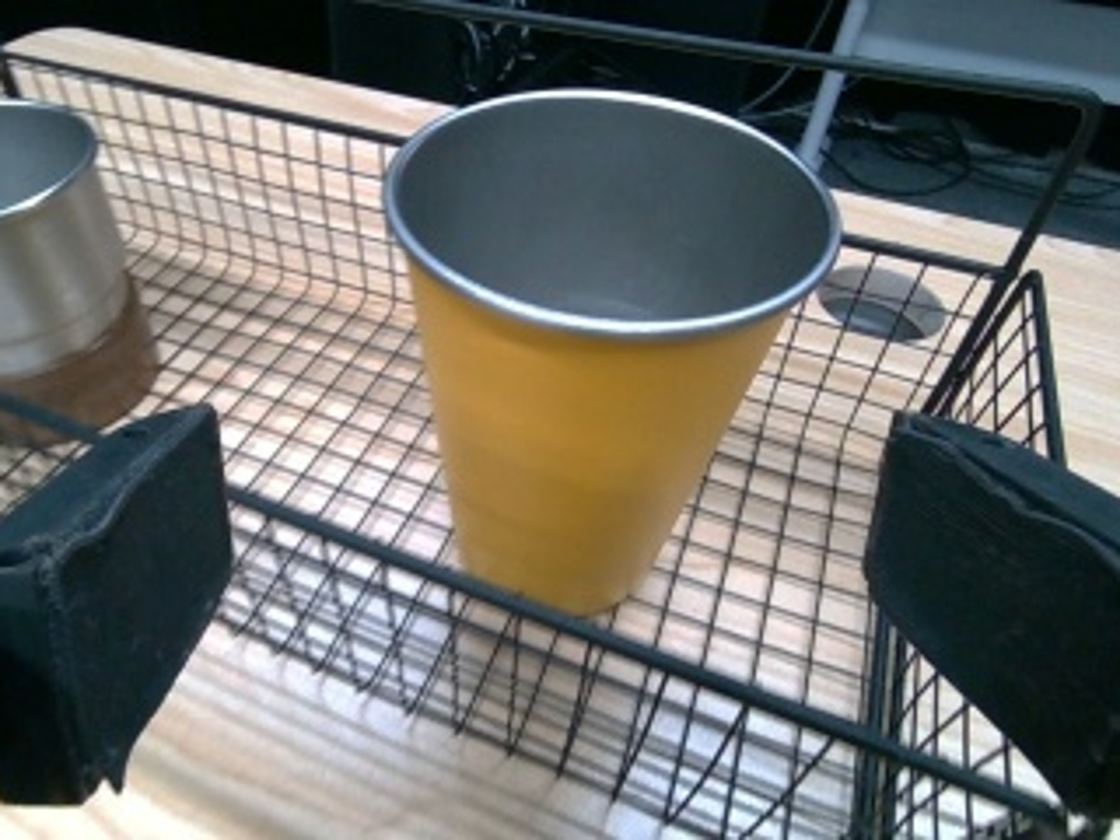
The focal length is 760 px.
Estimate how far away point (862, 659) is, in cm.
20.2
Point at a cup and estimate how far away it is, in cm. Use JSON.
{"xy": [614, 229], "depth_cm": 19.5}
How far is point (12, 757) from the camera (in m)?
0.063
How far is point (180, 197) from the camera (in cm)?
36.3
